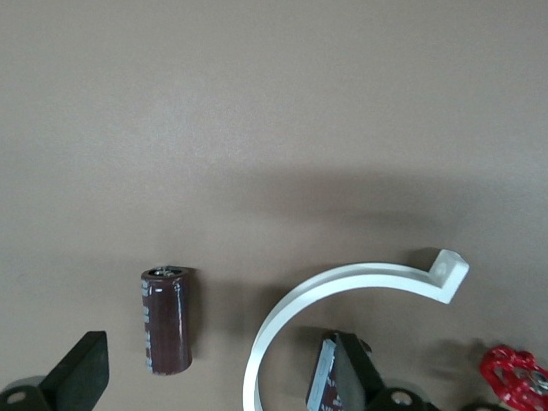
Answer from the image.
Grasp planning: width of the electrolytic capacitor?

Around 0.028 metres

The electrolytic capacitor, length end to end?

Around 0.066 metres

Where along the depth axis is the white curved bracket, counting from the camera?

Around 0.226 metres

What distance separates the electrolytic capacitor from the camera?

Around 0.237 metres

